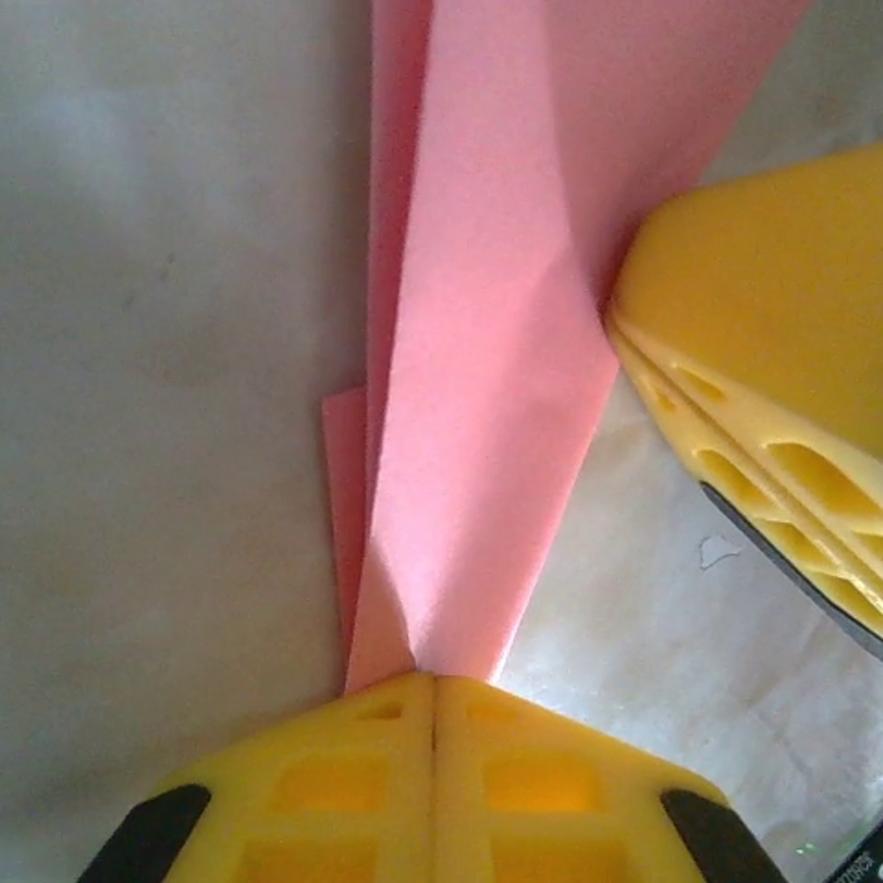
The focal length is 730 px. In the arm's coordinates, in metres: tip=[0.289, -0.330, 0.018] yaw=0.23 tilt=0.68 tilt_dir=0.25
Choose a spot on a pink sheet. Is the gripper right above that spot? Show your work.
Pink sheet: pixel (538, 124)
Spot straight below the gripper: (423, 700)
Gap right in the picture ≈ 0.010 m
Gap up in the picture ≈ 0.070 m
Picture right, in the arm's axes = (cos(yaw), sin(yaw)) = (cos(0.23), sin(0.23)) = (0.974, 0.228)
Picture up, in the arm's axes = (-sin(yaw), cos(yaw)) = (-0.228, 0.974)
Move = gap right · picture right + gap up · picture up = 0.010 · (0.974, 0.228) + 0.070 · (-0.228, 0.974) = (-0.006, 0.070) m
Target = tip + move = (0.289, -0.330) + (-0.006, 0.070) = (0.283, -0.260) m
Distance to move = √((-0.006)² + 0.070²) = 0.070 m
Lined up (within 0.02 m)? 0.070 ≥ 0.02, so no
